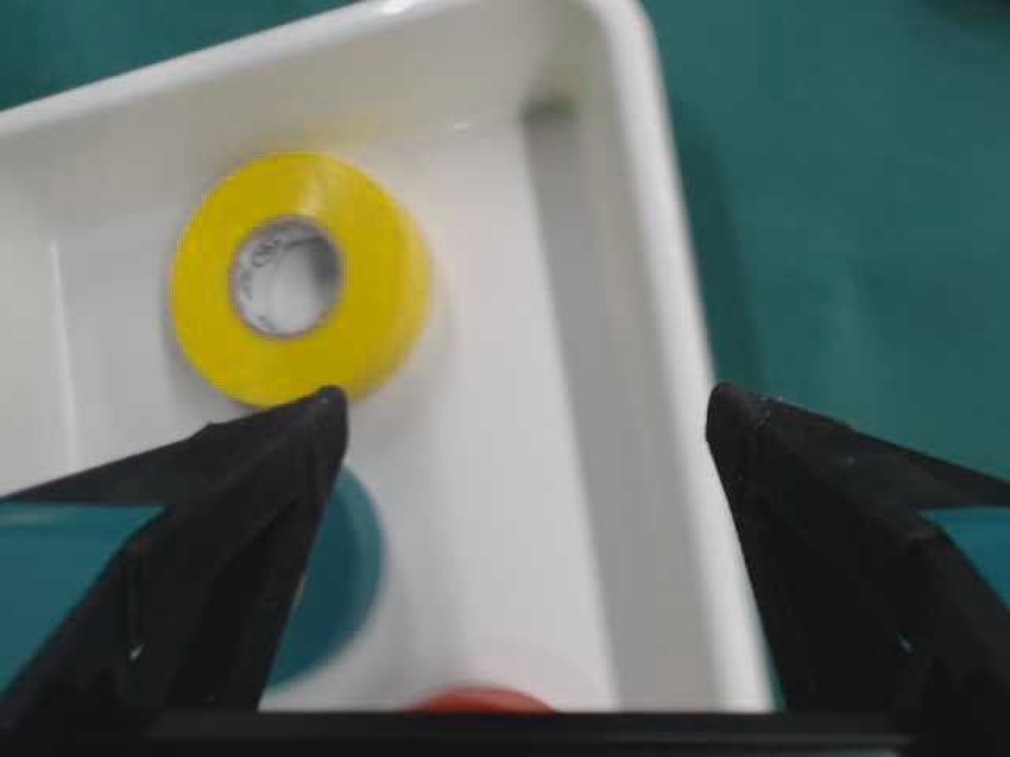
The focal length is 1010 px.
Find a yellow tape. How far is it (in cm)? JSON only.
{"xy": [373, 322], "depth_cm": 27.6}
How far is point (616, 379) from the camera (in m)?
0.278
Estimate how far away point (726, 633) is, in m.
0.225
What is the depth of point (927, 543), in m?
0.092
